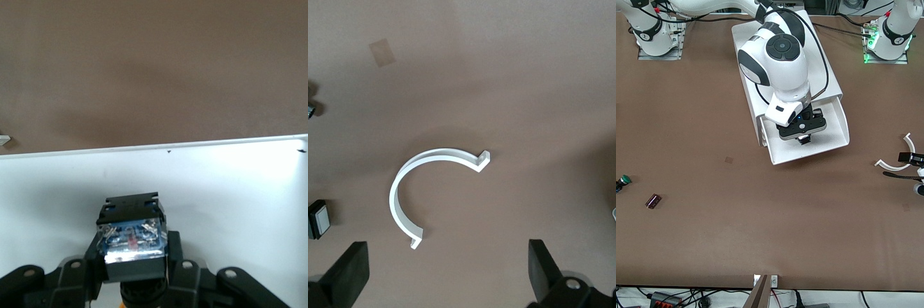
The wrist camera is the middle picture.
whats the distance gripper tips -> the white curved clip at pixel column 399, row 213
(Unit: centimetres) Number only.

26.9

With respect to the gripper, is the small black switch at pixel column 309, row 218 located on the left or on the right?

left

